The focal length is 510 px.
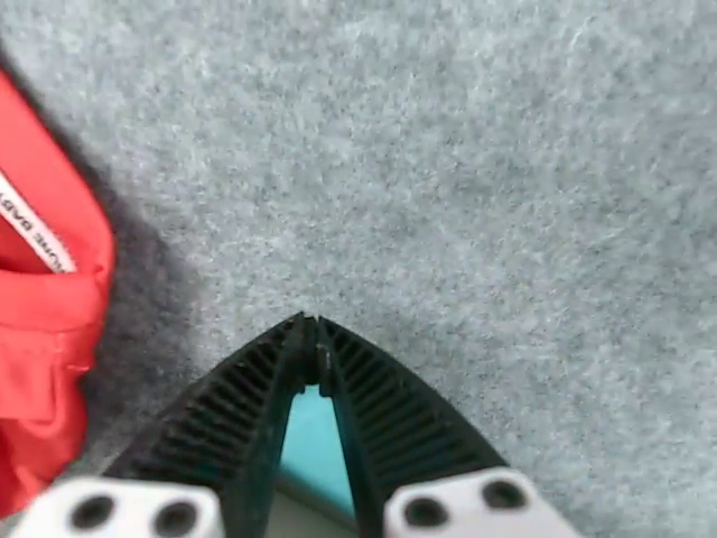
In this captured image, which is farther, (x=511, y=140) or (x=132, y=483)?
(x=511, y=140)

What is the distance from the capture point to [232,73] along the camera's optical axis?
127mm

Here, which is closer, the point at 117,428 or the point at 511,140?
the point at 511,140

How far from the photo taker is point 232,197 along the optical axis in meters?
0.142

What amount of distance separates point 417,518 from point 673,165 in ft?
0.382

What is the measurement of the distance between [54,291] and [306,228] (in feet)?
0.228

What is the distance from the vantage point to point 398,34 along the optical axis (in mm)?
123

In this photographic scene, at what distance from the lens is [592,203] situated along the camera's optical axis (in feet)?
0.462

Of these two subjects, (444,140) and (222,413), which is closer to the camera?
(222,413)

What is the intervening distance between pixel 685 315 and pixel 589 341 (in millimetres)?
29

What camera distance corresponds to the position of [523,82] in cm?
12.8

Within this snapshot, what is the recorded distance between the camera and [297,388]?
12.2 cm

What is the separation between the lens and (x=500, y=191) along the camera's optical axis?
13.9 centimetres

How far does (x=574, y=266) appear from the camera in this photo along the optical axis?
14.8 cm

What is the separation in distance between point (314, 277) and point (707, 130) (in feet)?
0.370

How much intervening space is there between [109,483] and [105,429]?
0.384 ft

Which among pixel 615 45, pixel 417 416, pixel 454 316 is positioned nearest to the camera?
pixel 417 416

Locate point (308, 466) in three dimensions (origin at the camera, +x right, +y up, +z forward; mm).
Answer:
(-14, -65, 162)

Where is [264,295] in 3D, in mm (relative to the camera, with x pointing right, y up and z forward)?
(-26, -10, 155)

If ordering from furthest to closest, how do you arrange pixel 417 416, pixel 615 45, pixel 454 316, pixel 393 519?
pixel 454 316 > pixel 615 45 > pixel 417 416 > pixel 393 519

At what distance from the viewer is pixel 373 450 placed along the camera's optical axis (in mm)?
89

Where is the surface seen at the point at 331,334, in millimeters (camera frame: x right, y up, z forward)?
(-5, -18, 123)

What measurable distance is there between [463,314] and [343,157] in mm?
60
